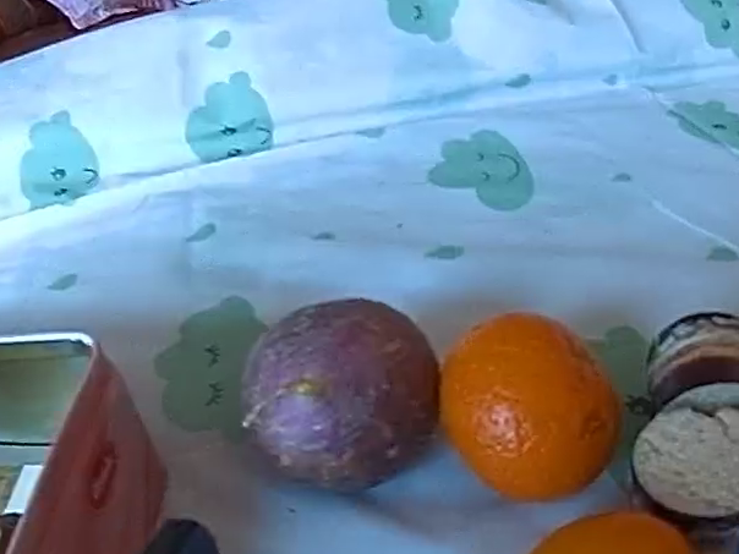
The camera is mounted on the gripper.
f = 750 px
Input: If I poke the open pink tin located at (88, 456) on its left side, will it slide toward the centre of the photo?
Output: Yes
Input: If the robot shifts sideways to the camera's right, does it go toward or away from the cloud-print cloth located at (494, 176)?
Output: Toward
